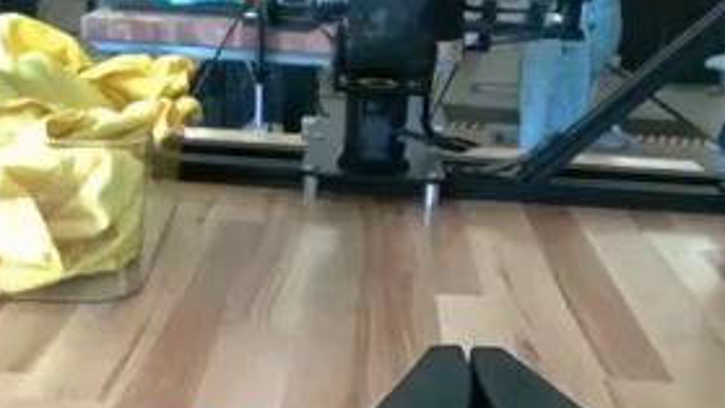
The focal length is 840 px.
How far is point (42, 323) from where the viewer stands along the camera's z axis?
0.502 metres

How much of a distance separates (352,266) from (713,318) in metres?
0.252

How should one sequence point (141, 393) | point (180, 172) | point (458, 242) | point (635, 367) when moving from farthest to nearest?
point (180, 172) > point (458, 242) > point (635, 367) > point (141, 393)

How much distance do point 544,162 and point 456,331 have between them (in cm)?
28.7

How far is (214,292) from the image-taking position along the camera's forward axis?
0.557 m

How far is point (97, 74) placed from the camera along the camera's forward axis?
62.1cm

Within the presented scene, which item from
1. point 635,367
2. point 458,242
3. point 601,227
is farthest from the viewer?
point 601,227

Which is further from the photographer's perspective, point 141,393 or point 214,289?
point 214,289

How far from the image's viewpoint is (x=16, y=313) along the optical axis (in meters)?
0.514

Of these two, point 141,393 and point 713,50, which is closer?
point 141,393

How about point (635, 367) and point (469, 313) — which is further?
point (469, 313)

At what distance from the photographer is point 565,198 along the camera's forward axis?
0.765m

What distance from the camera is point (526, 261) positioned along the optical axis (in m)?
0.635

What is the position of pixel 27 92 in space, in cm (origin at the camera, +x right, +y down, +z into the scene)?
(-22.0, -7.3, 56.7)

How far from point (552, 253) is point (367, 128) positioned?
0.202 metres

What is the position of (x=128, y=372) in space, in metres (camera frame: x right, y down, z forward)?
(-0.126, 0.092, 0.456)

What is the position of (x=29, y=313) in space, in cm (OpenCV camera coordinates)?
(-20.1, 6.7, 51.5)

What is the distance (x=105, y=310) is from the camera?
1.721 ft

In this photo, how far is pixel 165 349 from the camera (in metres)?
0.482

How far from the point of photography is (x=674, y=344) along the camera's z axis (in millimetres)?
518

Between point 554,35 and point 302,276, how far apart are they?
9.27 inches

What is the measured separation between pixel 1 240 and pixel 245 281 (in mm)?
154

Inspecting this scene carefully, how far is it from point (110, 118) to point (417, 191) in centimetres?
29.3
